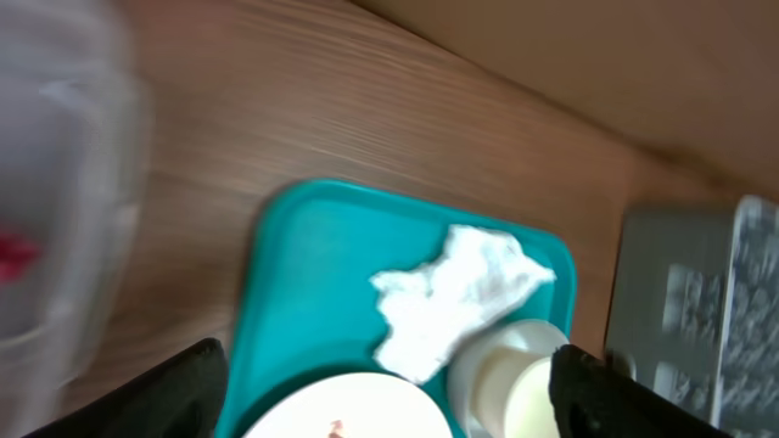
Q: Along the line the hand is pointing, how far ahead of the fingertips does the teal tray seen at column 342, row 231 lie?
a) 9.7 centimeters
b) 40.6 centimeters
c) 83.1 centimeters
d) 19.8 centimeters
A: d)
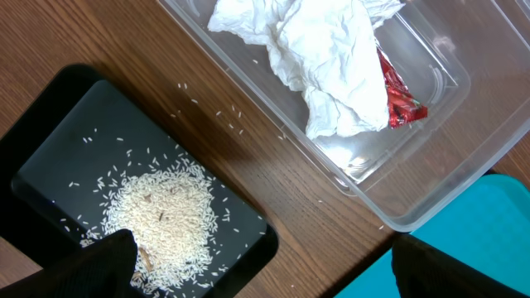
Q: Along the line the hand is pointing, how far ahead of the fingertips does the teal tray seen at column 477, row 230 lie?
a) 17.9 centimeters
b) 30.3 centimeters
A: a)
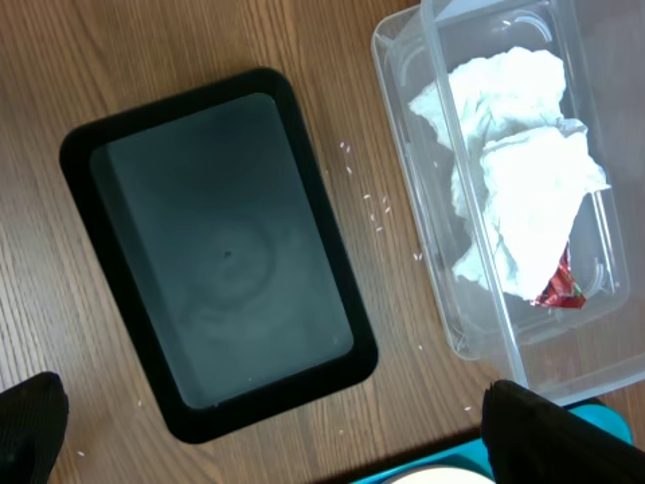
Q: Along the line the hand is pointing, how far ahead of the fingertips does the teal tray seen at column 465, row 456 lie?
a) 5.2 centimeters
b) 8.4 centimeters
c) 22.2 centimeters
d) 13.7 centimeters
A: c)
